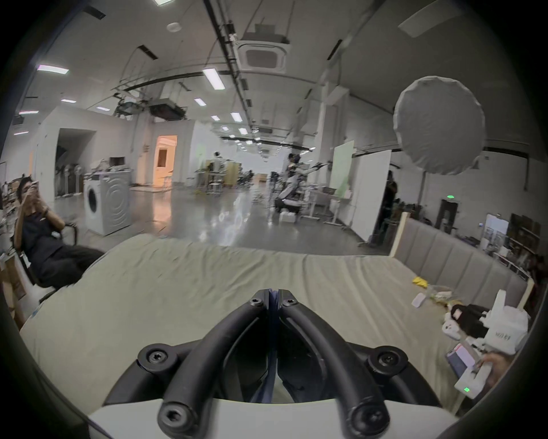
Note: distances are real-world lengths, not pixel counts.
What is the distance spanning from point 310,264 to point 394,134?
8.544 metres

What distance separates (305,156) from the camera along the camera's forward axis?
22.531 ft

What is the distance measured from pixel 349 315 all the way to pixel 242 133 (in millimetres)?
7950

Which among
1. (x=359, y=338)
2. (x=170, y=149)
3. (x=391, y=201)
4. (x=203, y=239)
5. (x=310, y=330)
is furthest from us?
(x=170, y=149)

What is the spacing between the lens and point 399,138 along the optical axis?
914 millimetres

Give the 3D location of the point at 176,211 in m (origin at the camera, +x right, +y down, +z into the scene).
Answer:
(-2.123, -0.181, 3.135)

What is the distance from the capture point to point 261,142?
6615mm

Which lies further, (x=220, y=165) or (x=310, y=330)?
(x=220, y=165)

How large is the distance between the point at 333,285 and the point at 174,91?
7845mm

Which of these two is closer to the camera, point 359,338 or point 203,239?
point 359,338

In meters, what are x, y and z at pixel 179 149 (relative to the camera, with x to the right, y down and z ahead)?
(-3.960, -2.953, 5.628)

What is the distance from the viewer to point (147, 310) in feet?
1.252

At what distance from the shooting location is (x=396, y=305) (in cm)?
56.4

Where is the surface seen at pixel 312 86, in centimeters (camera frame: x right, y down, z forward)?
(149.1, -514.0, 476.2)

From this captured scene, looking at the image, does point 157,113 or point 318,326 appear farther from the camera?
point 157,113

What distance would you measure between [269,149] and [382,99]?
519.3cm

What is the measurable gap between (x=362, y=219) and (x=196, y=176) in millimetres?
6117

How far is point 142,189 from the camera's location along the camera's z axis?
4.721m

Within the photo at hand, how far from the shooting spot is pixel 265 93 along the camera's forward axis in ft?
18.075

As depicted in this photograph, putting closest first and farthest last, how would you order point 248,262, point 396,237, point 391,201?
point 248,262
point 396,237
point 391,201

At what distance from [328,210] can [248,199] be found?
2776mm

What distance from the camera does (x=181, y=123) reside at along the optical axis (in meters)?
5.338

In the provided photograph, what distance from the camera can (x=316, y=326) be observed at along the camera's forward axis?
63 mm
